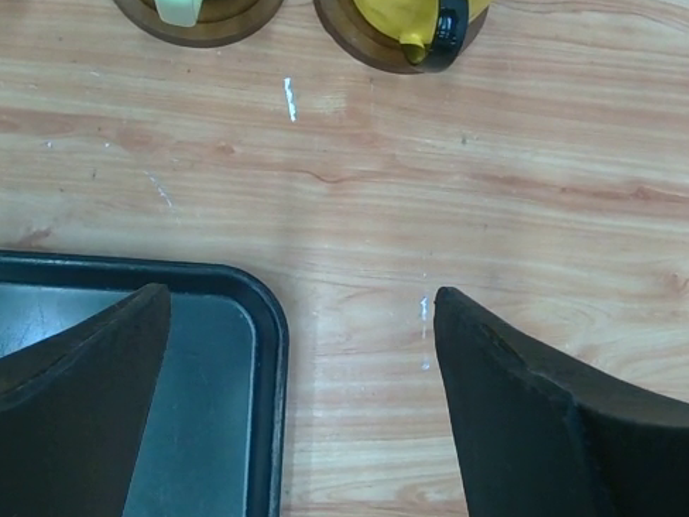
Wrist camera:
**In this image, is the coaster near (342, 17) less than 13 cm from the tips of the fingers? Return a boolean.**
False

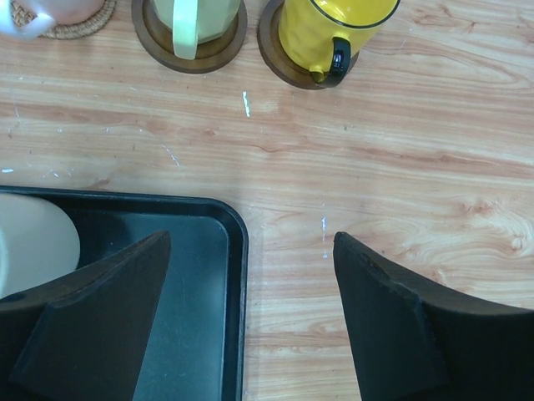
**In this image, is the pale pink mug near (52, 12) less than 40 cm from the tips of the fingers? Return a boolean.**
True

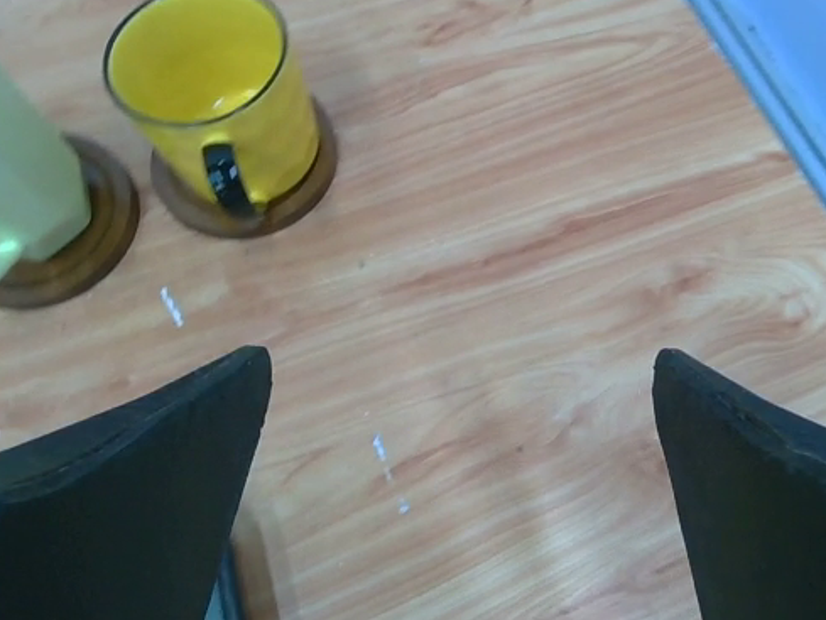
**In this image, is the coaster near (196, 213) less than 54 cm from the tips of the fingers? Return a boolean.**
True

